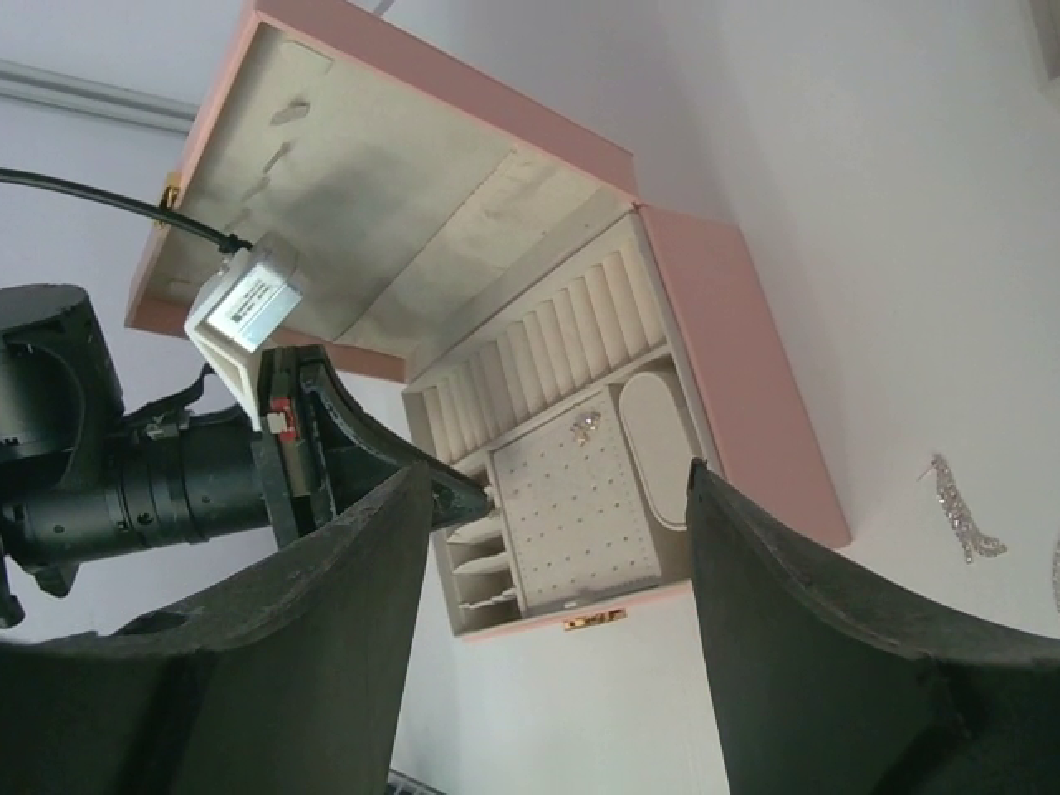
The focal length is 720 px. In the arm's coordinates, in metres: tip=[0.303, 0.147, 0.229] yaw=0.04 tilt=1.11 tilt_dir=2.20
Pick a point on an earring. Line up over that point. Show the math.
Earring: at (974, 539)
Spot straight below the gripper: (958, 419)
Gap right in the image ≈ 0.008 m
Gap up in the image ≈ -0.049 m
Image right, in the arm's axes = (cos(yaw), sin(yaw)) = (cos(0.04), sin(0.04)) = (0.999, 0.040)
Image up, in the arm's axes = (-sin(yaw), cos(yaw)) = (-0.040, 0.999)
Move = gap right × image right + gap up × image up = 0.008 × (0.999, 0.040) + (-0.049) × (-0.040, 0.999) = (0.010, -0.049) m
New position = tip + move = (0.303, 0.147) + (0.010, -0.049) = (0.313, 0.098) m
Distance to move = √(0.010² + (-0.049)²) = 0.050 m
Lined up before the move (within 0.02 m)? 0.050 ≥ 0.02, so no
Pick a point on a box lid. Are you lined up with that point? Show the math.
Box lid: at (370, 153)
Spot straight below the gripper: (958, 419)
Gap right in the image ≈ -0.178 m
Gap up in the image ≈ 0.114 m
Image right, in the arm's axes = (cos(yaw), sin(yaw)) = (cos(0.04), sin(0.04)) = (0.999, 0.040)
Image up, in the arm's axes = (-sin(yaw), cos(yaw)) = (-0.040, 0.999)
Move = gap right × image right + gap up × image up = -0.178 × (0.999, 0.040) + 0.114 × (-0.040, 0.999) = (-0.182, 0.107) m
New position = tip + move = (0.303, 0.147) + (-0.182, 0.107) = (0.121, 0.254) m
Distance to move = √((-0.182)² + 0.107²) = 0.211 m
Lined up (within 0.02 m)? 0.211 ≥ 0.02, so no
